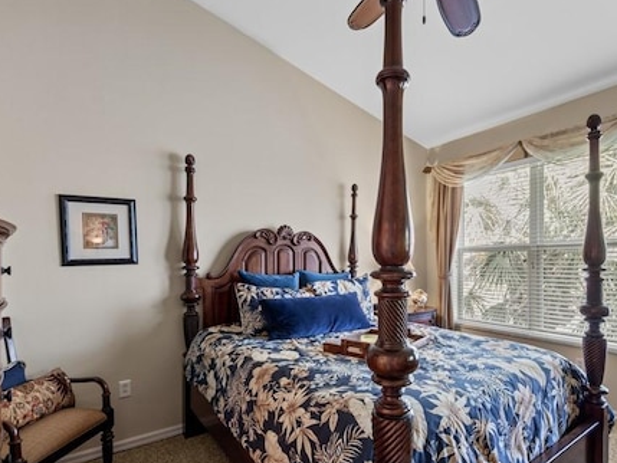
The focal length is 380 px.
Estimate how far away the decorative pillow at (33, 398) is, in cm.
191.9
